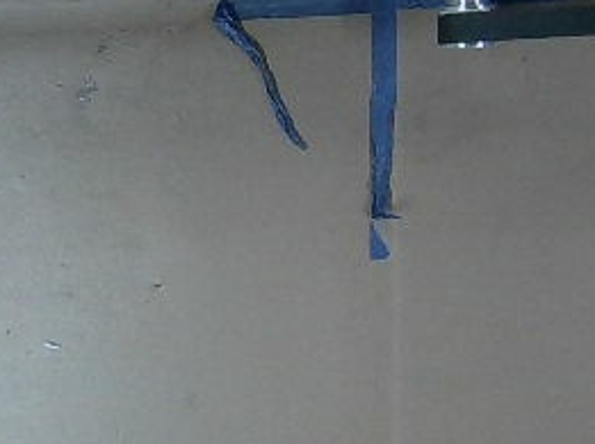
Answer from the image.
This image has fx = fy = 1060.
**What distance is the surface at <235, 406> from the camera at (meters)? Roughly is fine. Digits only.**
0.45

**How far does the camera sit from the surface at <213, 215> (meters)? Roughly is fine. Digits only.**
0.44

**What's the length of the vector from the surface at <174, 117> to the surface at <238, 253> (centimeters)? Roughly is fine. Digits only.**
6

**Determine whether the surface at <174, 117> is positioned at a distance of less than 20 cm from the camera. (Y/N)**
N

